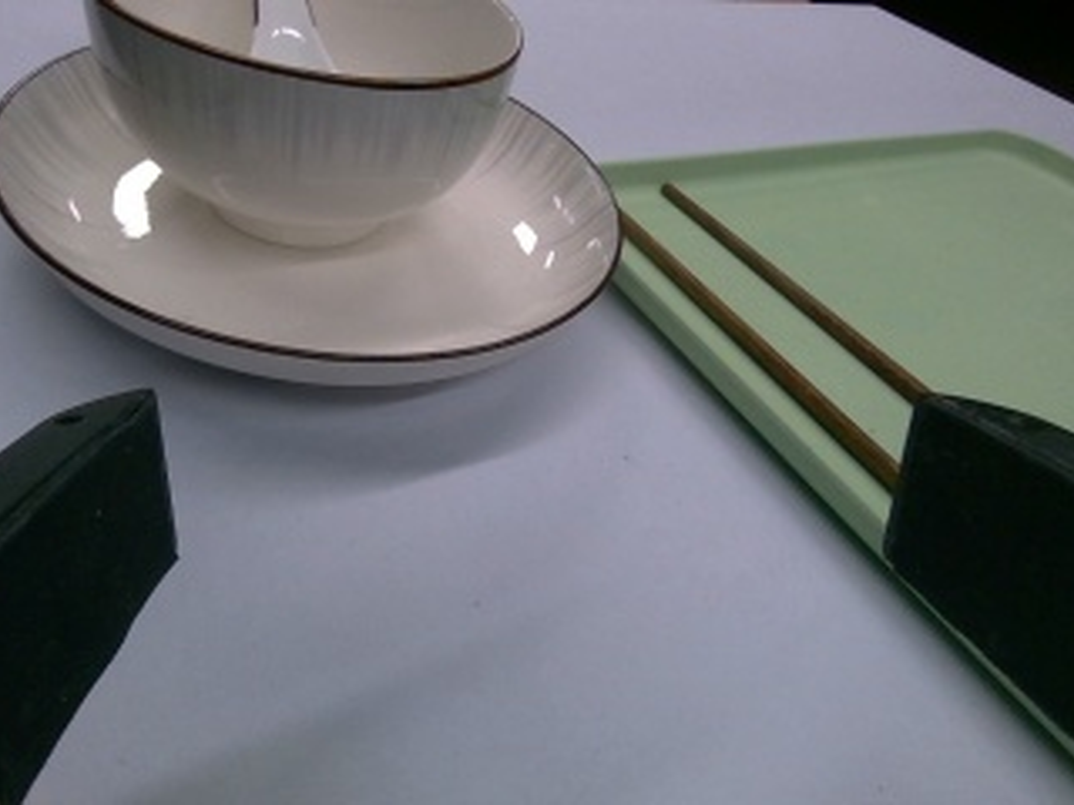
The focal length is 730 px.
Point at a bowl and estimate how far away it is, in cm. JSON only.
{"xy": [303, 92], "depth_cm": 15.7}
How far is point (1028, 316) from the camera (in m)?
0.305
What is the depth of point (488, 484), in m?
0.188
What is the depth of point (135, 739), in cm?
13.1
